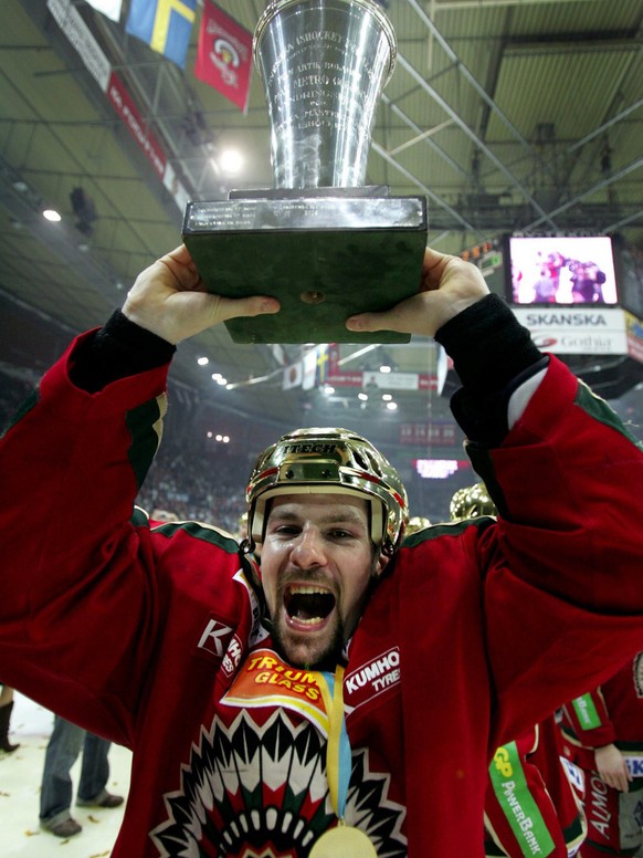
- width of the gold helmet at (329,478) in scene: 225 mm
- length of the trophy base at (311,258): 284 mm
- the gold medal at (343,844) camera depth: 893 mm
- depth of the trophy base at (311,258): 885 mm
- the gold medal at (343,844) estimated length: 71 mm
